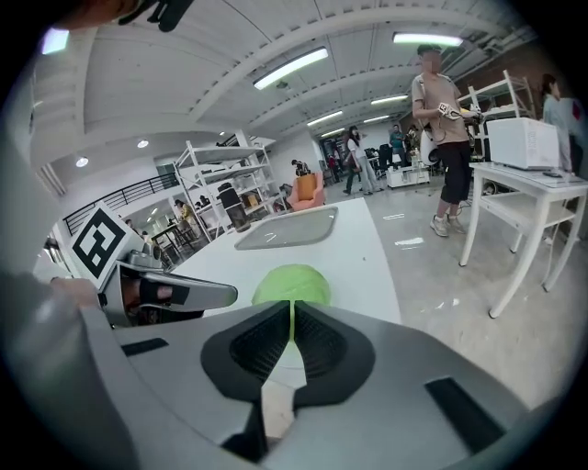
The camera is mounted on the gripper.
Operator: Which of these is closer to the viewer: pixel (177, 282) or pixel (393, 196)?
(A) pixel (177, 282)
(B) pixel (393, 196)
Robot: A
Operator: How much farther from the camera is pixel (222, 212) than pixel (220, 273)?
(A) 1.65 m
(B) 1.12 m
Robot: A
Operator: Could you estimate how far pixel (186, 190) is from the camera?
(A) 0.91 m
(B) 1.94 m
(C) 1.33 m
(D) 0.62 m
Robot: B
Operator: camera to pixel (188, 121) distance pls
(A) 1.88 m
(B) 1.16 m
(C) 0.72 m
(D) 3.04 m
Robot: A
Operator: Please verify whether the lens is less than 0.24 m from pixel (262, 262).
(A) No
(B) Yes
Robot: A
